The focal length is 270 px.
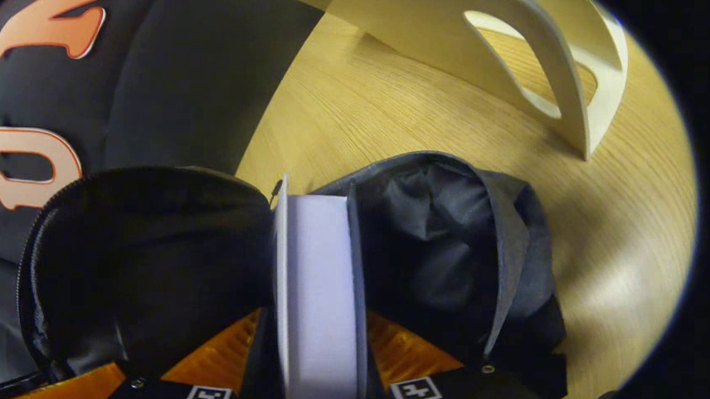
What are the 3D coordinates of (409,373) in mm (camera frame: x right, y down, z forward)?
(25, 71, 78)

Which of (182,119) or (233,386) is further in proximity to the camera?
(182,119)

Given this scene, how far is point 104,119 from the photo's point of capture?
315 millimetres

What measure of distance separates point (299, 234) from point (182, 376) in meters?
0.084

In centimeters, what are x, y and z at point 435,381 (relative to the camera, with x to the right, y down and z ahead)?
(3.2, 6.6, 6.6)

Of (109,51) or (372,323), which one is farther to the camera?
(109,51)

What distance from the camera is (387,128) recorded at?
9.84 inches

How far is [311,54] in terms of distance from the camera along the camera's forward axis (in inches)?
15.93

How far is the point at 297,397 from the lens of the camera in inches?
3.03

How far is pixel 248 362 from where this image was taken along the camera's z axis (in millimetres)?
79

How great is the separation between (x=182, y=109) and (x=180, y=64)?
10.9 centimetres

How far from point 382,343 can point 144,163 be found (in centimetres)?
59.8

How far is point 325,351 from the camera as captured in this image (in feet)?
0.299

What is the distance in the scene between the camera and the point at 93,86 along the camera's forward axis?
25.4 centimetres

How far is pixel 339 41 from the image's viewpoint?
1.113 feet

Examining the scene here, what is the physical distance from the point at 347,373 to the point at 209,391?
0.185ft

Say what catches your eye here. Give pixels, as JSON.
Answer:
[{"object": "schoolbag", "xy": [155, 255]}]

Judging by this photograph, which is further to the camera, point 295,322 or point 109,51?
point 109,51
